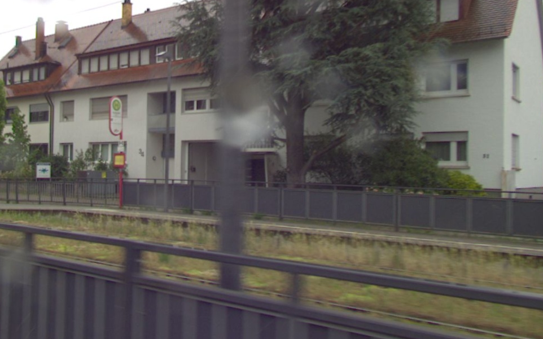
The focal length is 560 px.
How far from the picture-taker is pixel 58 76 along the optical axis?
36.7m

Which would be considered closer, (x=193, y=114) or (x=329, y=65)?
(x=329, y=65)

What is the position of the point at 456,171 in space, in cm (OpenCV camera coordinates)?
(669, 7, 2271)

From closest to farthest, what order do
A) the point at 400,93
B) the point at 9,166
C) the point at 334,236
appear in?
the point at 334,236 → the point at 400,93 → the point at 9,166

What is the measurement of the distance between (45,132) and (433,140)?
24.9 meters

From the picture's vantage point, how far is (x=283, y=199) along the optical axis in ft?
47.4

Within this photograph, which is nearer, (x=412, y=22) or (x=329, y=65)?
(x=329, y=65)

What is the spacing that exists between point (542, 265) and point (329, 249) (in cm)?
324

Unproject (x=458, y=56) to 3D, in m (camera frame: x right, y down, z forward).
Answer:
(7.08, -4.30, 23.75)

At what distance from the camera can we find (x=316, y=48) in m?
20.0

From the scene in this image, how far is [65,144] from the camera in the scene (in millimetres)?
35697

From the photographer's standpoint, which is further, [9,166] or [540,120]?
[9,166]

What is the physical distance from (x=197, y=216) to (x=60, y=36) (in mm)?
33582

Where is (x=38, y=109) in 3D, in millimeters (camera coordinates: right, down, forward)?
(-16149, -4027, 37003)

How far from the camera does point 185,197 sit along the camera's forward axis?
16038 mm

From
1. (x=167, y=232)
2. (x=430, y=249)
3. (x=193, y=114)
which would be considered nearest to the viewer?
(x=430, y=249)

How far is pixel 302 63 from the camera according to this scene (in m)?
19.8

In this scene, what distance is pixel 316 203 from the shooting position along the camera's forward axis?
45.9 feet

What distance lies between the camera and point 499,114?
23.0 meters

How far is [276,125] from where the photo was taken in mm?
24314

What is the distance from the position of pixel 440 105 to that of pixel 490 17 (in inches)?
143

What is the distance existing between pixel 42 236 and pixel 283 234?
5.02 metres

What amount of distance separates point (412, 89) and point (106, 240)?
1297 cm
